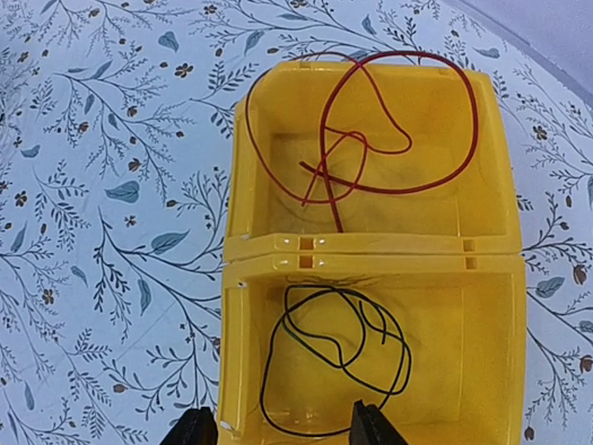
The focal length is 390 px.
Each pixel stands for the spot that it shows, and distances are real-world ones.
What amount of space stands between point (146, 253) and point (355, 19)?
0.926ft

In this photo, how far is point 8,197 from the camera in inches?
12.03

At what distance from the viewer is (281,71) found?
0.229 m

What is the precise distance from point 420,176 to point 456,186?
0.095ft

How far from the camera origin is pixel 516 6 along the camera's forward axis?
308 mm

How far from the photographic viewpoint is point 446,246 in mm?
193

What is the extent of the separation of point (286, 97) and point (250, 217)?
0.277ft

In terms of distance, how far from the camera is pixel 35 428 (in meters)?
0.247

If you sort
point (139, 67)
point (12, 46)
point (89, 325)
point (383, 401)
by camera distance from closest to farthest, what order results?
point (383, 401), point (89, 325), point (139, 67), point (12, 46)

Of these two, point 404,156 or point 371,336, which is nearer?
point 371,336

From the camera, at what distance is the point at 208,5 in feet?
1.140

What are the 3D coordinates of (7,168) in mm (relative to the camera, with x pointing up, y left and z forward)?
(56, 295, 314)

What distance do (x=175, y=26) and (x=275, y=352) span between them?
0.320 metres

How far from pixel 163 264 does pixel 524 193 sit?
29.4 centimetres

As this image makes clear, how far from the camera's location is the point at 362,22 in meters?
0.330

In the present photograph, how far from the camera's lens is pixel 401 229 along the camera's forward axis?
273 mm

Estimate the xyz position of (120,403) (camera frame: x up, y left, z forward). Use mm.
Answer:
(-140, 135, 253)

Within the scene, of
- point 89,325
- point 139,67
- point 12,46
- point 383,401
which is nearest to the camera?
point 383,401

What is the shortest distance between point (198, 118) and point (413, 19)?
0.744ft

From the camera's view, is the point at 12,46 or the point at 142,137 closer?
the point at 142,137

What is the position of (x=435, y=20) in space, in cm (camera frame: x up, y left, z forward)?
(19.7, -13.9, 32.8)

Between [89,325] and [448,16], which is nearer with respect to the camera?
[89,325]

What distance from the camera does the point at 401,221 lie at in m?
0.274
